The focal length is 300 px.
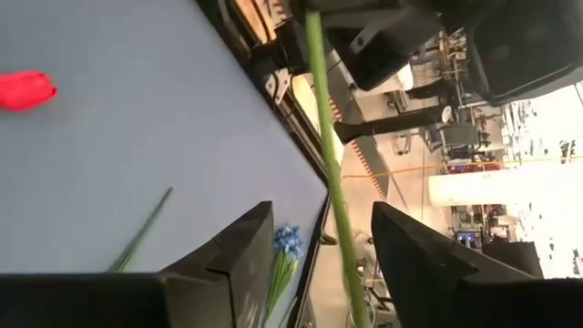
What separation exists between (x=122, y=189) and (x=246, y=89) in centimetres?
30.0

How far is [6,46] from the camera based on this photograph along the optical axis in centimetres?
27.8

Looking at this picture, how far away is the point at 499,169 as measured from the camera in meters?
4.754

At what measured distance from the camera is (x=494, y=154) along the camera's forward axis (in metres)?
4.819

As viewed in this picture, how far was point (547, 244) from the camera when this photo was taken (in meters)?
4.235

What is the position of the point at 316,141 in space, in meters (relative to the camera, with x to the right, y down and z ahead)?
(0.055, -0.064, 0.758)

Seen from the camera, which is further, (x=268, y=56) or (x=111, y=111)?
(x=268, y=56)

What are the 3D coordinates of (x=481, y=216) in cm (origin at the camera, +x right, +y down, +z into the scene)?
(310.6, 82.7, 487.2)

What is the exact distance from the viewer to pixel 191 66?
0.463 m

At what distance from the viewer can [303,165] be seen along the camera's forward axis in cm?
71.9

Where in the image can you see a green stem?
(334, 183)

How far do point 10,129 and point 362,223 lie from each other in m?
3.182

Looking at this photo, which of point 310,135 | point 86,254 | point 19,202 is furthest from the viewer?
point 310,135

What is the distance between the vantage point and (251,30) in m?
0.567

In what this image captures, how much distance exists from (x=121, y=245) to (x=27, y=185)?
4.43 inches

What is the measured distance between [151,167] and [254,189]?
0.684 ft

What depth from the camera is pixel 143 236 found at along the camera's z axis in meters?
0.368

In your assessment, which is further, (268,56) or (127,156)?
(268,56)
